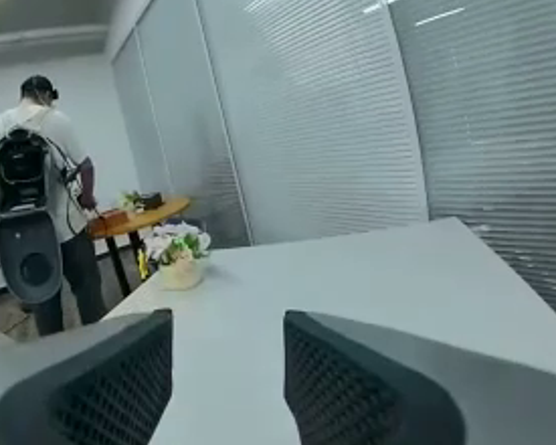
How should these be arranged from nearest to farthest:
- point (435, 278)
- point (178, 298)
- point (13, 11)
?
point (435, 278) < point (178, 298) < point (13, 11)

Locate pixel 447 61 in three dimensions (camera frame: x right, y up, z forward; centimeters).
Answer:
(53.0, 46.0, 80.2)

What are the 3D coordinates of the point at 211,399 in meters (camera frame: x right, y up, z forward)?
(-0.101, -0.295, 0.474)

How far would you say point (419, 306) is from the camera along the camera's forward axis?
606 mm

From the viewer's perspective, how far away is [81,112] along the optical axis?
315.1 centimetres

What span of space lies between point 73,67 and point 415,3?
397.3 centimetres

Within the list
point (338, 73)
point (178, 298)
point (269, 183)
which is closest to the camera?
point (178, 298)

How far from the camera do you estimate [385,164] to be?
111.5 cm

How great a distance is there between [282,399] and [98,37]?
13.961ft

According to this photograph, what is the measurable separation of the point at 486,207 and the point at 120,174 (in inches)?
148.83

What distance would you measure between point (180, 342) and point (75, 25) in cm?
414.2

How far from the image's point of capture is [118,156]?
348.9cm

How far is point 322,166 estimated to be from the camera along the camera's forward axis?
1.346 meters

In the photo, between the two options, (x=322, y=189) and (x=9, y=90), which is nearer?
(x=322, y=189)

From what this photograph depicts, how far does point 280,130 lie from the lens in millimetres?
1456

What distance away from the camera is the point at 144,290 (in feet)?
3.005

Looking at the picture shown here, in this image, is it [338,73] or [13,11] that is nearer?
[338,73]

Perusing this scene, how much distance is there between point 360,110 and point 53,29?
3.559 m

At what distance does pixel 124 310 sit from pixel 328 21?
1228mm

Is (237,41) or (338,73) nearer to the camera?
(338,73)

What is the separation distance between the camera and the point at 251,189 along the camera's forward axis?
181.1cm

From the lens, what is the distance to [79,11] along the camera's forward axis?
9.139ft

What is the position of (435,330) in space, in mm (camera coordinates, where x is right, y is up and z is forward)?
(282, -197, 528)
